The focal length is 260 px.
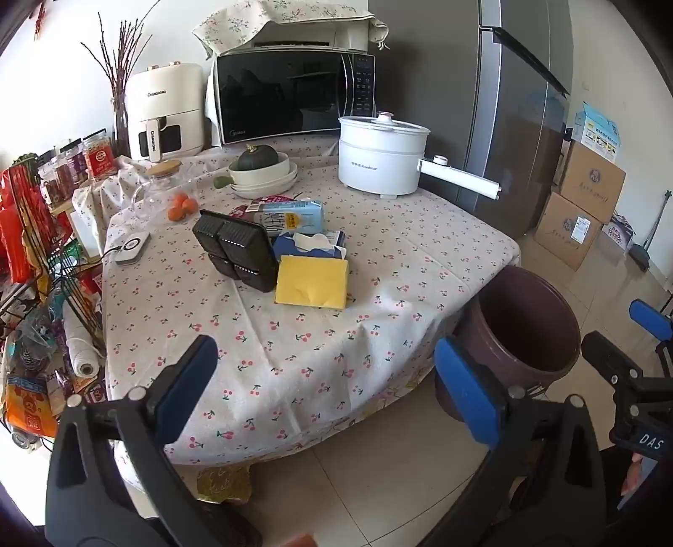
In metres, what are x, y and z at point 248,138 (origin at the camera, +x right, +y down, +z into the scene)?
(-0.199, -0.327, 0.595)

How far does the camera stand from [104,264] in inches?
15.35

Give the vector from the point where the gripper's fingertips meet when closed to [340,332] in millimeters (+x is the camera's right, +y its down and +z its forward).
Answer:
(18, 47, 175)

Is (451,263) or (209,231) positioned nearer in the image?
(209,231)

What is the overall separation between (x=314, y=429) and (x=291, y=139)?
70.1 centimetres

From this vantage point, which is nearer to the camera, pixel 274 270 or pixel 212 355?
pixel 212 355

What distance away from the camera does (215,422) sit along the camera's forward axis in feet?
0.679

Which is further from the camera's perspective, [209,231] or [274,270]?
[274,270]

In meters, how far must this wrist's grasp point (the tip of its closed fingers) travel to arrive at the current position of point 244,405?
0.164

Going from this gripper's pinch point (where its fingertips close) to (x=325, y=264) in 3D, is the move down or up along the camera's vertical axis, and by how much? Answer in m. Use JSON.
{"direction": "up", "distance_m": 0.035}

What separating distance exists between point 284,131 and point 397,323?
0.579m

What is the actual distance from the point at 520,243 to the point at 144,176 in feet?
5.054

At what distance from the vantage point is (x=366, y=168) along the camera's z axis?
0.568m

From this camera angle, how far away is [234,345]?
28.4 cm

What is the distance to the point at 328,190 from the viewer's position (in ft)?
2.066

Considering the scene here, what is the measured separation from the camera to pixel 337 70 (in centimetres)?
56.5

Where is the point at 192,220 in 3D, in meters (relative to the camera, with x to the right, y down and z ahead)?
(-0.297, -0.099, 0.517)

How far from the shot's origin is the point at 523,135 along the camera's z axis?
58.4 cm

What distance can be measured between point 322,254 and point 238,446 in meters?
0.267

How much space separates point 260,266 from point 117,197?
1.844ft

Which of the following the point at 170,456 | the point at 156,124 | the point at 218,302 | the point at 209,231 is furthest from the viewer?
the point at 156,124

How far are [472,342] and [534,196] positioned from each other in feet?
3.354

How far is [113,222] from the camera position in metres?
0.506

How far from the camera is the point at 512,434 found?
46mm

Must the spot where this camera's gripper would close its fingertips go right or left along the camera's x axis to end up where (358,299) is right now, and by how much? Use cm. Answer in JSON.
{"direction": "right", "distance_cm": 4.5}

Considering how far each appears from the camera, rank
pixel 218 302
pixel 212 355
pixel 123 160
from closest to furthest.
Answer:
1. pixel 212 355
2. pixel 218 302
3. pixel 123 160

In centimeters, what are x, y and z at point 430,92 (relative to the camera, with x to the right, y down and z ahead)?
(33.3, -54.3, 63.4)
